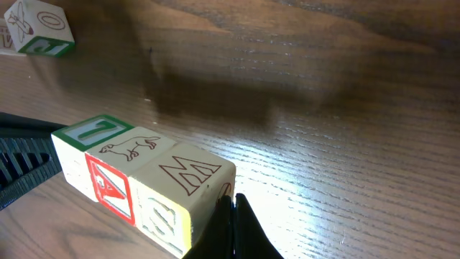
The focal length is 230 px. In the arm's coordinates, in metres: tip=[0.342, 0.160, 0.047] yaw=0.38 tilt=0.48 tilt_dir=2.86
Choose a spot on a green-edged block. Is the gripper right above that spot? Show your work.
Green-edged block: at (44, 46)
Going straight down, the gripper lands at: (262, 172)
Error right in the image: about -0.173 m
Error up in the image: about 0.085 m
Image right, in the arm's axes = (cos(yaw), sin(yaw)) = (cos(0.38), sin(0.38)) = (0.929, 0.371)
Image up, in the arm's axes = (-sin(yaw), cos(yaw)) = (-0.371, 0.929)
Move = error right * image right + error up * image up = -0.173 * (0.929, 0.371) + 0.085 * (-0.371, 0.929) = (-0.192, 0.015) m
New position = tip + move = (0.342, 0.160) + (-0.192, 0.015) = (0.150, 0.175) m
Distance to move = sqrt((-0.192)^2 + 0.015^2) = 0.193 m
Lined up (within 0.02 m)? 0.193 >= 0.02, so no
